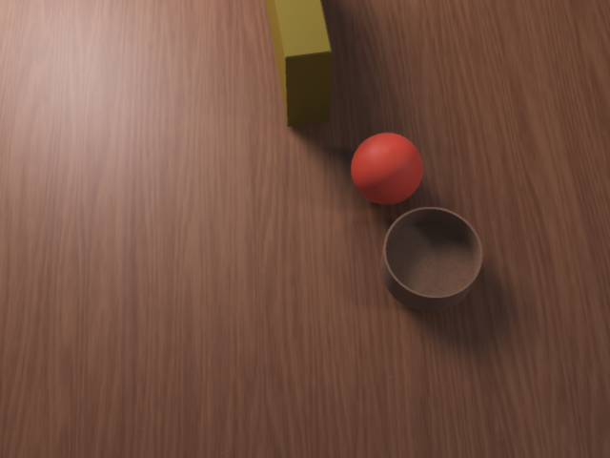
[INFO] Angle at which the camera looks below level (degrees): 65 deg
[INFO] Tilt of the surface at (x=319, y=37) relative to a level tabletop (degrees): 0 deg
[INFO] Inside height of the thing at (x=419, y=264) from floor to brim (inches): 0.8 in
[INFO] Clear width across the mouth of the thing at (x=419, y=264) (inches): 2.1 in
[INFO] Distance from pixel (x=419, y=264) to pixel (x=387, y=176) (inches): 2.2 in
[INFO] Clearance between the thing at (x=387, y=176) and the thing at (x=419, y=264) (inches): 0.4 in
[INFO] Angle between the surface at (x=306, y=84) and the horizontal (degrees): 90 deg
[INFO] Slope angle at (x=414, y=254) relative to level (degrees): 0 deg
